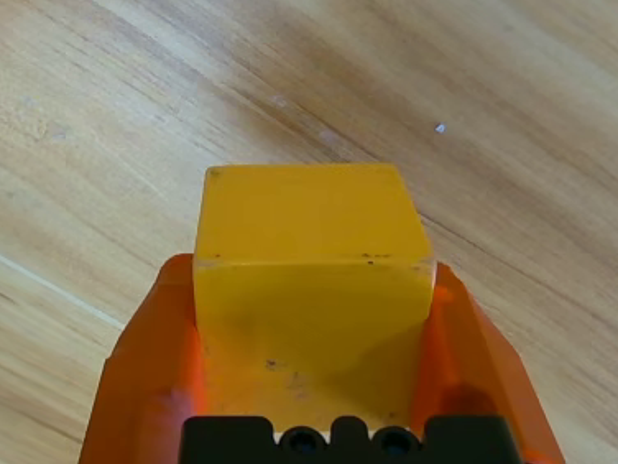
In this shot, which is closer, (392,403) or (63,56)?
(392,403)

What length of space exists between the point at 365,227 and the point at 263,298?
2.3 centimetres

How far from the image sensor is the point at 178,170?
0.675 feet

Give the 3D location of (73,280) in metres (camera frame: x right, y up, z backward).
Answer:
(-0.083, -0.017, -0.223)

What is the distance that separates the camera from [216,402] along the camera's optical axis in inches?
4.85

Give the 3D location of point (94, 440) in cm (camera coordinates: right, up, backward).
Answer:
(-3.1, -3.0, -9.1)

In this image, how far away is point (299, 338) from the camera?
0.382 feet

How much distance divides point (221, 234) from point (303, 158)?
0.305ft

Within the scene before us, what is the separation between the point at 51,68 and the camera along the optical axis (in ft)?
0.624

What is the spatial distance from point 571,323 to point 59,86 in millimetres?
191

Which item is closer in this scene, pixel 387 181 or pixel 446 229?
pixel 387 181

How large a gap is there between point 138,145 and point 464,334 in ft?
0.425

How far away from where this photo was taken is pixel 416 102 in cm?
19.8

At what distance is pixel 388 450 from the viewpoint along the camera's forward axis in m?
0.082

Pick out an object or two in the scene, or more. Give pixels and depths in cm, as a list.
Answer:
- yellow cube (314, 264): 10.9 cm

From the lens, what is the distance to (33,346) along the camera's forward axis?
23.5 cm

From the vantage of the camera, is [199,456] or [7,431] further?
[7,431]

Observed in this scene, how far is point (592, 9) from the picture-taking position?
187 millimetres
